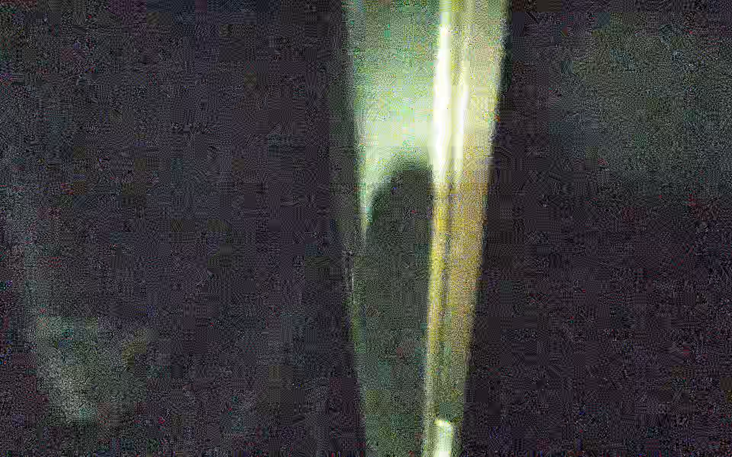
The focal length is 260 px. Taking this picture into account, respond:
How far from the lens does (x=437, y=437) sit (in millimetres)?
57
